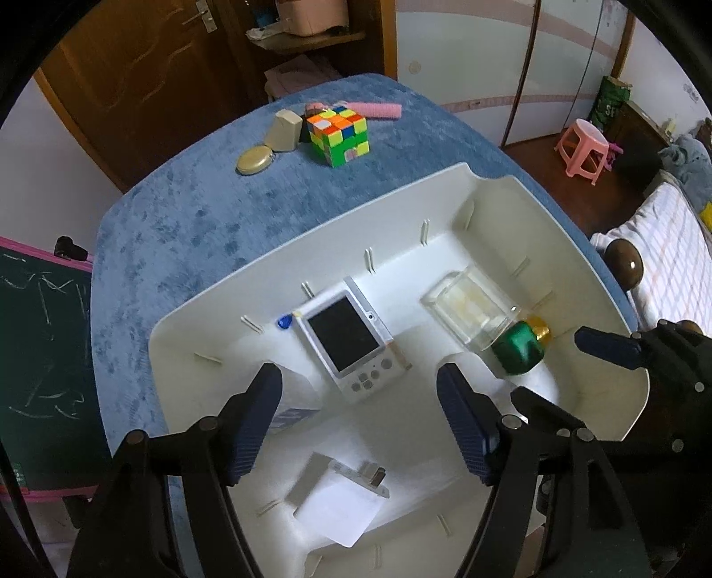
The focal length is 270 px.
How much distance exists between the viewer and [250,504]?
0.475ft

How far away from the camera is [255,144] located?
13.36 inches

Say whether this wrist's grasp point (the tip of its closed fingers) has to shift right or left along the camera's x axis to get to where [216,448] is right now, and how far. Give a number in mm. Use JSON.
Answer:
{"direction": "left", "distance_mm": 43}

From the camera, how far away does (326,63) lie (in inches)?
31.22

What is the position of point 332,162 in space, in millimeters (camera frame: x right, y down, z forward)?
(-29, -158, 293)

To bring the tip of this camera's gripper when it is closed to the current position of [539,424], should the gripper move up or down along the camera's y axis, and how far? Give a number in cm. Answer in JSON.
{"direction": "down", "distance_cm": 2.7}

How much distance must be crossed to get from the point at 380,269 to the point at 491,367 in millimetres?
129

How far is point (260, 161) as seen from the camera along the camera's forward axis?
303mm

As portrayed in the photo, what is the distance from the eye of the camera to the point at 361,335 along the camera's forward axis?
0.648 feet

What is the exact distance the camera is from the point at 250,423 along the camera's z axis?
0.081 meters

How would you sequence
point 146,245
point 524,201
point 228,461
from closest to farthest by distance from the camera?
point 228,461 < point 524,201 < point 146,245

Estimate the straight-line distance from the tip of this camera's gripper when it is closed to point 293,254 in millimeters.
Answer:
87

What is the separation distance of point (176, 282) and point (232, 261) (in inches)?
3.03

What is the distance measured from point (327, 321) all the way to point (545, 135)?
1901 millimetres

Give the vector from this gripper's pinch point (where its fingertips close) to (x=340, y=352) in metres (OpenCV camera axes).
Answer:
(-0.012, 0.005, 0.064)

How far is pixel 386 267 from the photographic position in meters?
0.241

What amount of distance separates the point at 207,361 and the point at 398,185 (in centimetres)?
26.0

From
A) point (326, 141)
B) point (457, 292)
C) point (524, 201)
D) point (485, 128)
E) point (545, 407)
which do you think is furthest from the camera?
point (485, 128)

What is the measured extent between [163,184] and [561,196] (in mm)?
1563

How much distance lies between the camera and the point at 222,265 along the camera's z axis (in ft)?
0.861

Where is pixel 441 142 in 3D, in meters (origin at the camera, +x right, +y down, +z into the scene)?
(0.110, -0.203, 0.304)

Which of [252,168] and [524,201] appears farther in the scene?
[252,168]

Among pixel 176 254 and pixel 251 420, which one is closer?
pixel 251 420

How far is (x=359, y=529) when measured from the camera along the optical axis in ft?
0.458

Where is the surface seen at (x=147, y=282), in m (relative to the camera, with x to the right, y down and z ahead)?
(-0.262, -0.019, 0.267)

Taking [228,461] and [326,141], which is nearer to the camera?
[228,461]

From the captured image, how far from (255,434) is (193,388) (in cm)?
12.8
